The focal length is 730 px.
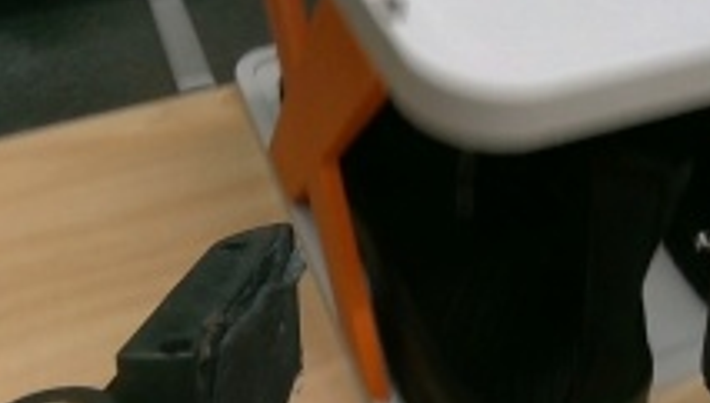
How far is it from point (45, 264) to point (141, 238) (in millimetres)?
41

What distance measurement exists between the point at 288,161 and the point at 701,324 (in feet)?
0.603

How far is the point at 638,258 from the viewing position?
19.5 centimetres

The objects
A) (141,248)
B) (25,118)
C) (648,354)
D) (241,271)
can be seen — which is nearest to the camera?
(241,271)

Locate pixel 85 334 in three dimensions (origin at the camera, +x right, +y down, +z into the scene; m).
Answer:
(-0.107, 0.054, 0.301)

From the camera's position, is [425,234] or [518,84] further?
[425,234]

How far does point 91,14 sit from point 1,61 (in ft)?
0.704

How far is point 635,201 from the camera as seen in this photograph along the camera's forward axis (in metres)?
0.186

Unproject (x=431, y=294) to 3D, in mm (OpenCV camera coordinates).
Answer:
(26, 31, 240)

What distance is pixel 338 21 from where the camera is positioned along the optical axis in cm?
20.8

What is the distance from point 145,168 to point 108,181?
0.018 metres

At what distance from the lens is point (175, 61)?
147.3 cm

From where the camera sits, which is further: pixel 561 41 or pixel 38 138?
pixel 38 138

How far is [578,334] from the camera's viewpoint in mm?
204

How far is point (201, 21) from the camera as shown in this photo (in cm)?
159.3

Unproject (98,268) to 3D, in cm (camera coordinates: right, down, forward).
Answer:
(-10.9, 2.9, 32.3)

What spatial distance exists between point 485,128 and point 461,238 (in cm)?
11.0

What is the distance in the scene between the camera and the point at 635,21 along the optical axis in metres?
0.154

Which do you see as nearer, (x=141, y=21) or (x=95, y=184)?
(x=95, y=184)

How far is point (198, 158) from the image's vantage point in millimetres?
371

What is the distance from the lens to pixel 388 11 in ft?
0.496

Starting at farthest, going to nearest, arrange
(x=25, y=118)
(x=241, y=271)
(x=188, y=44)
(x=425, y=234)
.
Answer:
(x=188, y=44), (x=25, y=118), (x=425, y=234), (x=241, y=271)

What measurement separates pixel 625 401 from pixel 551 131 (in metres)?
0.118
